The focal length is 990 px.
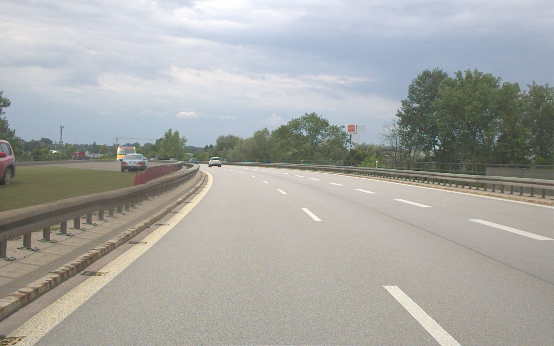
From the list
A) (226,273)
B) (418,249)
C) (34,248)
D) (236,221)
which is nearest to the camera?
(226,273)

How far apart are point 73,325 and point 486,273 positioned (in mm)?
5913

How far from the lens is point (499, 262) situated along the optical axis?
14053 millimetres

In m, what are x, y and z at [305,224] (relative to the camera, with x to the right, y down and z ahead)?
(0.66, 1.19, 21.53)

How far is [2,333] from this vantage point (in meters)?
8.33

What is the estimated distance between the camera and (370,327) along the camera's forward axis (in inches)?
342

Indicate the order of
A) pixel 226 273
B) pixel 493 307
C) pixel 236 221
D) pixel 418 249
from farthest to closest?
pixel 236 221 → pixel 418 249 → pixel 226 273 → pixel 493 307

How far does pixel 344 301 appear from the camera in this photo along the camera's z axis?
10156 millimetres

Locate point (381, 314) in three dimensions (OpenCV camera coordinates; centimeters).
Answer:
(101, 138, 946)

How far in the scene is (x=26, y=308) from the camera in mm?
9605

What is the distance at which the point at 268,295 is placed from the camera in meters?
10.6

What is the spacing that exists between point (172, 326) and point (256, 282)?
3230mm

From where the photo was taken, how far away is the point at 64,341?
8056 millimetres

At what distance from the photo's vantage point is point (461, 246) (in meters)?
16.3

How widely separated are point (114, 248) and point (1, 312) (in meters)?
6.44

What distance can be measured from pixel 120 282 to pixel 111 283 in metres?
0.12

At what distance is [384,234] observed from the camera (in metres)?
18.7

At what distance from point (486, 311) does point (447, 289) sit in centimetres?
163

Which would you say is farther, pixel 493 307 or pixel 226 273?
pixel 226 273

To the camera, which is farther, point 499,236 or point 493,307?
point 499,236

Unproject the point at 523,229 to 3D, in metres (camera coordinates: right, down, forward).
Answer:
(5.02, 1.20, 19.99)

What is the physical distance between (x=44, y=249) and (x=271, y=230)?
6.75 metres

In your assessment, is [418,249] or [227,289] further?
[418,249]
